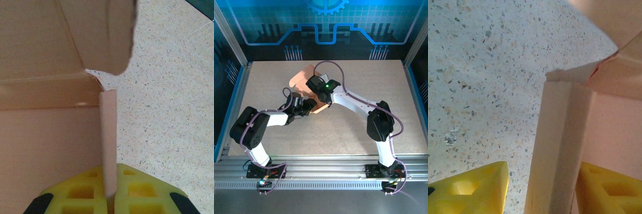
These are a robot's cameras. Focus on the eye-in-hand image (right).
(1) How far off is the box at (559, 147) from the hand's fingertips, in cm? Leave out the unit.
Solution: 3.5
